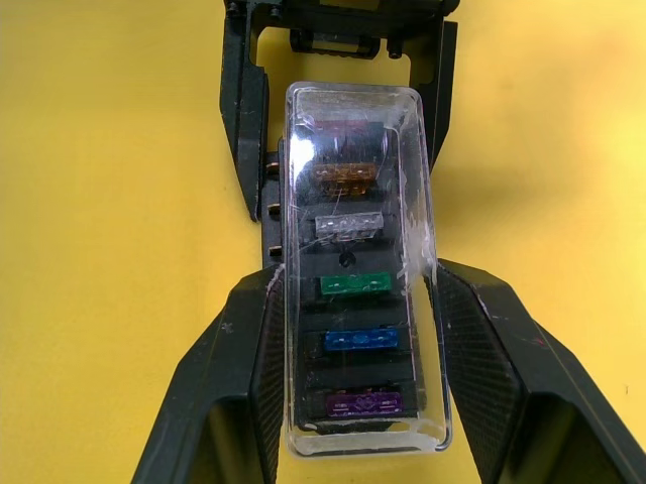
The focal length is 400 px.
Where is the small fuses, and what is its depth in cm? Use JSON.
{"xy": [355, 283], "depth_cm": 10.1}
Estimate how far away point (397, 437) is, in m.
0.093
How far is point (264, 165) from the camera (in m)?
0.133
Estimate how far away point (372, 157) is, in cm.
11.2
